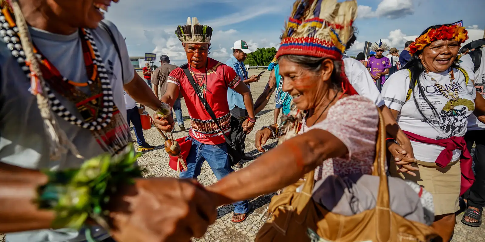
The distance between the lens and the man with red shirt and headdress seen at (215, 99) is 2.17 m.
The distance from the camera to the man in white cap seen at (243, 75) exceeds that to the red pouch seen at (182, 157) by 2.00 m.
Looking at the spot at pixel (193, 44) and the spot at pixel (309, 98), the one further back is the spot at pixel (193, 44).
The distance between the lens and the beaded necklace seen at (202, 80) is 2.17 m.
The spot at pixel (21, 1) has a depth from the camera of 0.93 m.
Relative to the camera, the spot at pixel (454, 98) sits at a depth of 1.76 m.
The direct distance between the man in white cap seen at (243, 75) and the man with red shirt and headdress seen at (215, 99) works out to 2.00 m.
